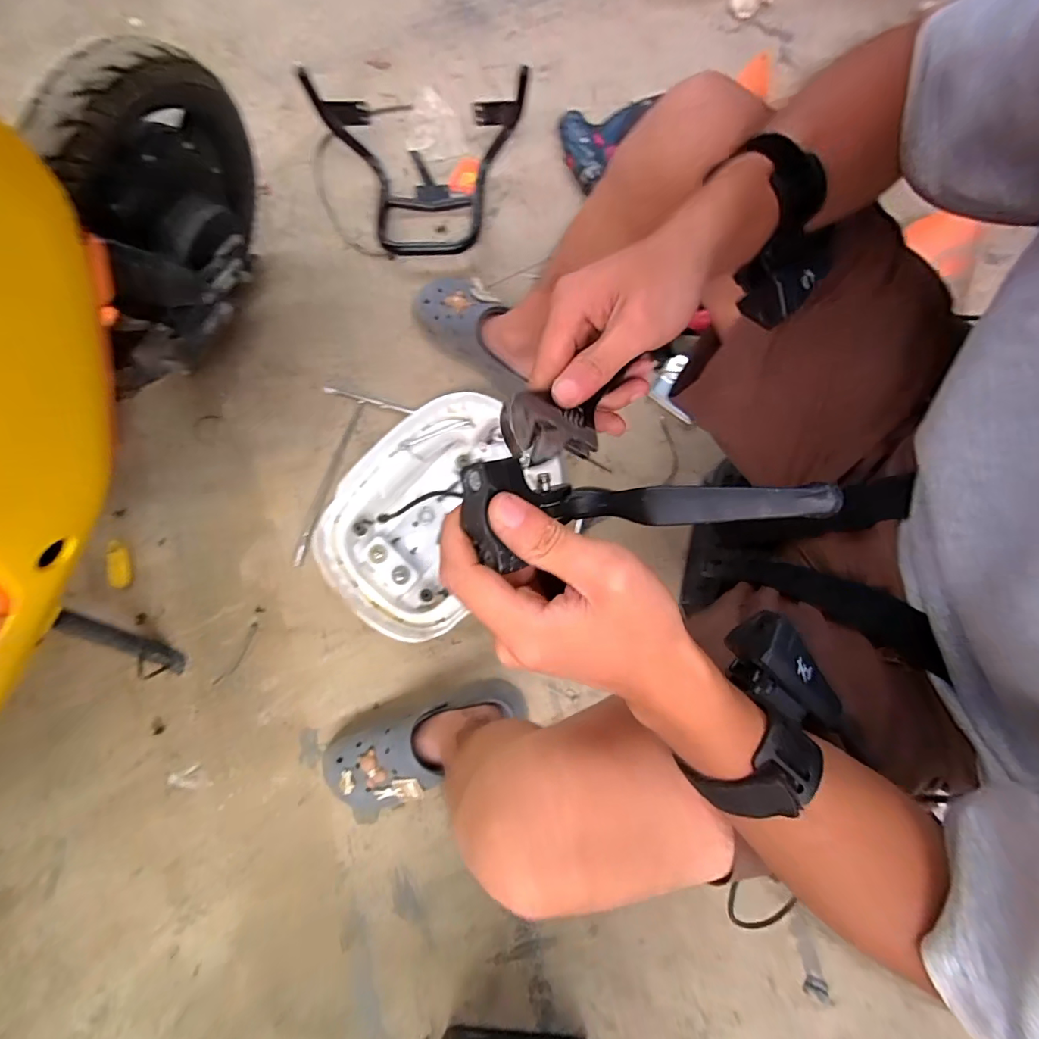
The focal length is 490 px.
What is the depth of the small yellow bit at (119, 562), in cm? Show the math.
Endpoints: (116, 540), (119, 590)
True span: about 7.6 cm
Apparent span = sqrt((119 - 116)^2 + (590 - 540)^2) = 50 px
Distance from the camera = focal length * true span / apparent span = 490 * 7.6 / 50 = 74.5 cm
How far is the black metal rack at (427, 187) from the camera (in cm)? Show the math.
Endpoints: (296, 76), (530, 76)
True span: about 37.4 cm
Apparent span = 530 - 296 = 234 px
Distance from the camera = focal length * true span / apparent span = 490 * 37.4 / 234 = 78.3 cm
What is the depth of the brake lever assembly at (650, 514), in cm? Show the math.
Endpoints: (474, 550), (841, 490)
True span: about 17.4 cm
Apparent span = sqrt((841 - 474)^2 + (550 - 490)^2) = 372 px
Distance from the camera = focal length * true span / apparent span = 490 * 17.4 / 372 = 22.9 cm
